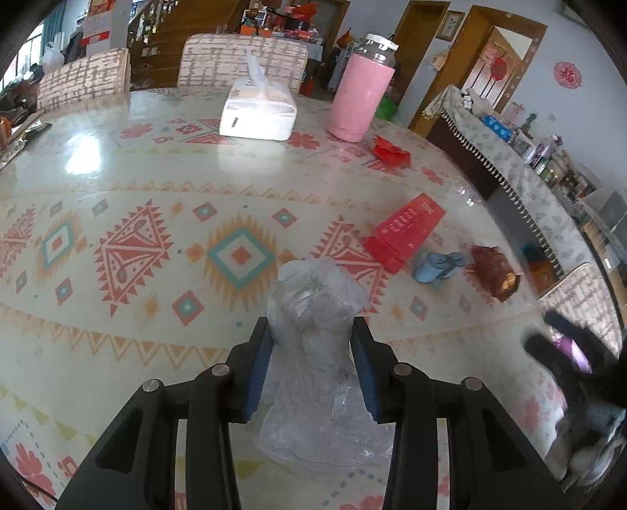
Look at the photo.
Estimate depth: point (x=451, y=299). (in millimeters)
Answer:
216 mm
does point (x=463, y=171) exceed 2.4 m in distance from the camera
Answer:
no
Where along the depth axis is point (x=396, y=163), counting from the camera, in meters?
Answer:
0.349 m
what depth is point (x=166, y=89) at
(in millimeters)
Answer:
353 mm
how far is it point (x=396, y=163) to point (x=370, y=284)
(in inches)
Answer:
9.8 in
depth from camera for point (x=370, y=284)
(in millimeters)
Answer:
197 mm
